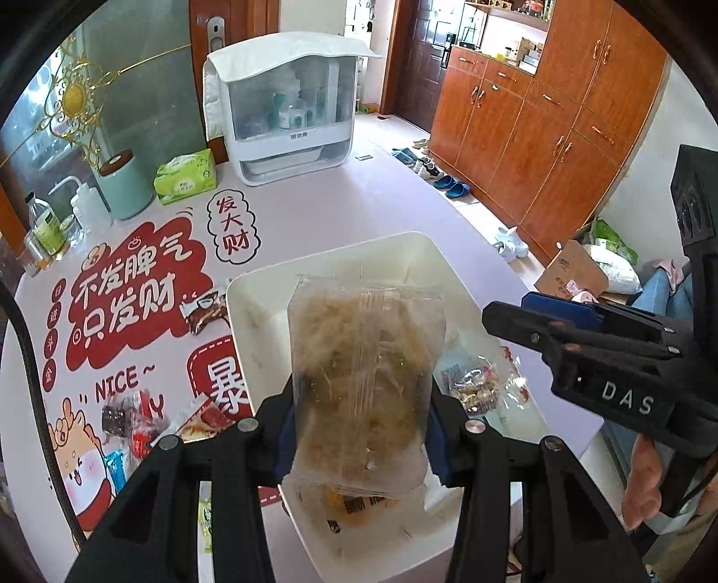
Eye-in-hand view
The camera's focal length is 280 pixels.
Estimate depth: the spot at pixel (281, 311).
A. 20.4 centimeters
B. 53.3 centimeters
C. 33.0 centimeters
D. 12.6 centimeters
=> C
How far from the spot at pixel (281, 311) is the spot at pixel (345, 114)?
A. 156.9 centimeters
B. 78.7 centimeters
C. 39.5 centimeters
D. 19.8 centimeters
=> C
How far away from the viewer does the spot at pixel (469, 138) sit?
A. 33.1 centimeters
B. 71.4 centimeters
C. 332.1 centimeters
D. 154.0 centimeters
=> D
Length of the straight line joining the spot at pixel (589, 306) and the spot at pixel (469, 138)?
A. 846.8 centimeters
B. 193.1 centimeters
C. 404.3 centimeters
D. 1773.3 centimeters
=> B
